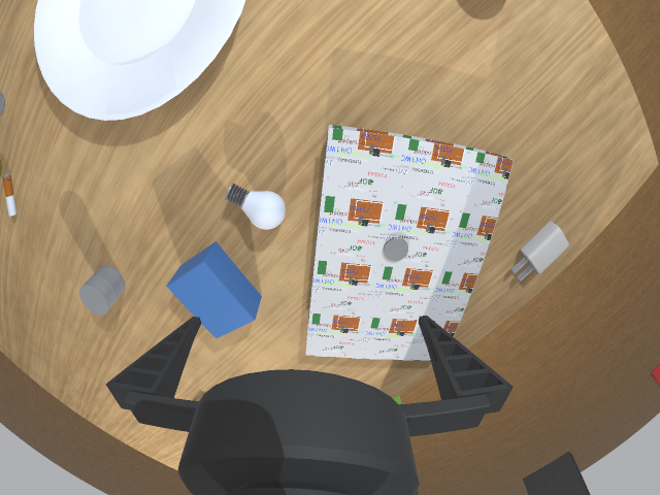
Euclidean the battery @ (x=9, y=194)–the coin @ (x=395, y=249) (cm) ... 38.5
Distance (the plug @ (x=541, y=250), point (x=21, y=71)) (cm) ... 50.4
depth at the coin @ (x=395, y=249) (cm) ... 23.4
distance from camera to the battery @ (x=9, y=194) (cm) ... 21.7
